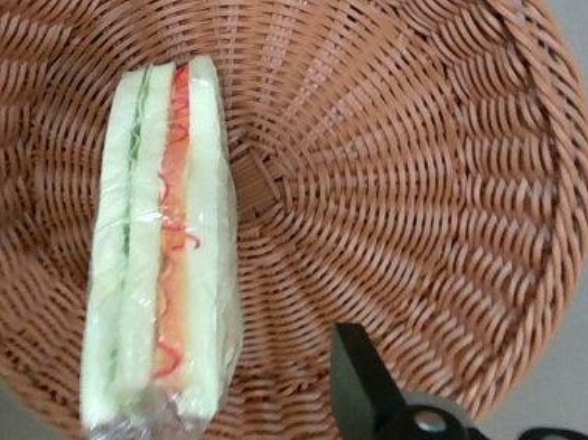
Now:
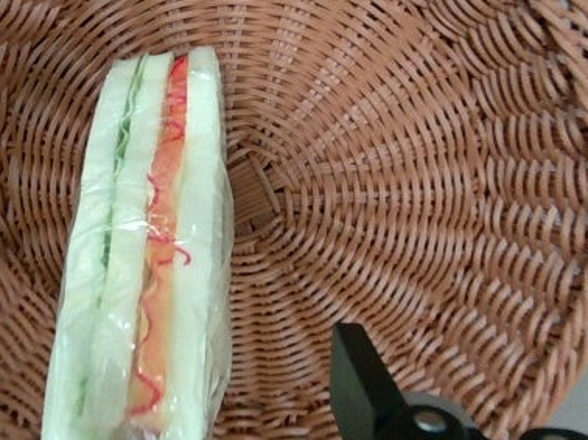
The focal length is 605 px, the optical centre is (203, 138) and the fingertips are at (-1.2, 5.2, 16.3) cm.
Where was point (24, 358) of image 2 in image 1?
[58, 343]
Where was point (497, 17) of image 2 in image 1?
[461, 14]
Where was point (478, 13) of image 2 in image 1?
[444, 10]
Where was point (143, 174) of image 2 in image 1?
[155, 172]
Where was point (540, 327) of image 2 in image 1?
[518, 288]
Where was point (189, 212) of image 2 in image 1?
[196, 202]
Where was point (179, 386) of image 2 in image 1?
[196, 351]
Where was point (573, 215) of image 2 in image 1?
[540, 186]
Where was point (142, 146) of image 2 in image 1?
[152, 148]
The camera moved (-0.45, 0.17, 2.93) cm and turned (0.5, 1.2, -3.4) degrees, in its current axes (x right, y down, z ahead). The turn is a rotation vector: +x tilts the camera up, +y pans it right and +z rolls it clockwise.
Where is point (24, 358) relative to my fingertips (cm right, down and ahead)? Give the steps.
Same point in image 1: (58, 343)
Lens distortion: small
Corrected for the turn = (58, 343) rotated by (-0.5, -1.2, 3.4) degrees = (32, 341)
Shift in y = 341 − 358 = -17 px
Pixels from centre = 341 − 138 = 203 px
Depth = (focal length × move down − pixels from centre × move ahead) ÷ shift = (605 × 0.17 − 203 × 2.93) ÷ (-17) = (102.85 − 594.79) ÷ (-17) = -491.94 ÷ (-17) = 28.9 cm
Right of the camera = (x − centre x) × depth ÷ focal length = (24 − 203) × 28.9 ÷ 605 = -8.6 cm
Down from the camera = (y − centre y) × depth ÷ focal length = (358 − 138) × 28.9 ÷ 605 = 10.5 cm
Offset = (right, down, depth) − fingertips = (-8.6, 10.5, 28.9) − (-1.2, 5.2, 16.3) = (-7.4, 5.3, 12.6) cm
Between the fingers? no
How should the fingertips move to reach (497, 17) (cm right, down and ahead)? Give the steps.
Same point in image 1: (461, 14)
Lens distortion: small
Corrected for the turn = (461, 14) rotated by (-0.5, -1.2, 3.4) degrees = (452, 36)
Shift in x = 452 − 497 = -45 px
Pixels from centre = 452 − 203 = 249 px
Depth = (focal length × move right − pixels from centre × move ahead) ÷ shift = (605 × (-0.45) − 249 × 2.93) ÷ (-45) = (-272.25 − 729.57) ÷ (-45) = -1001.82 ÷ (-45) = 22.3 cm
Right of the camera = (x − centre x) × depth ÷ focal length = (497 − 203) × 22.3 ÷ 605 = 10.8 cm
Down from the camera = (y − centre y) × depth ÷ focal length = (17 − 138) × 22.3 ÷ 605 = -4.5 cm
Offset = (right, down, depth) − fingertips = (10.8, -4.5, 22.3) − (-1.2, 5.2, 16.3) = (12.0, -9.7, 6.0) cm
Between the fingers? no
